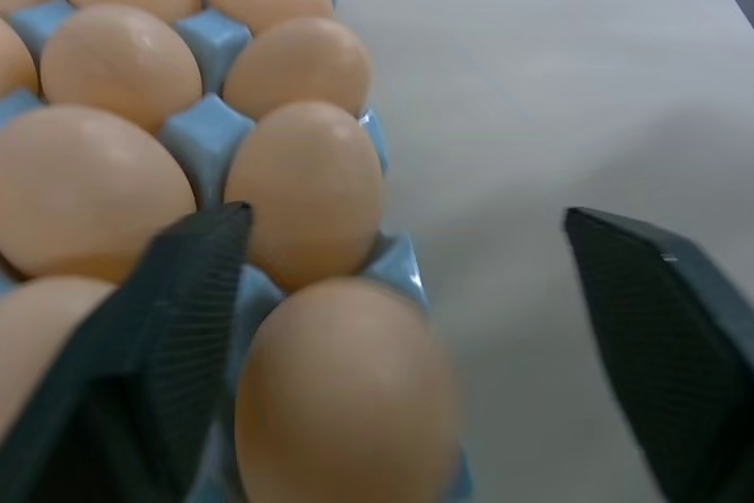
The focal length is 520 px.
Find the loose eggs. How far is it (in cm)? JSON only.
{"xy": [296, 65], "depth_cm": 14.1}
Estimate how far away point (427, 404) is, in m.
0.088
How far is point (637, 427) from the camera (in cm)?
7.7
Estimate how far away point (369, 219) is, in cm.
12.1
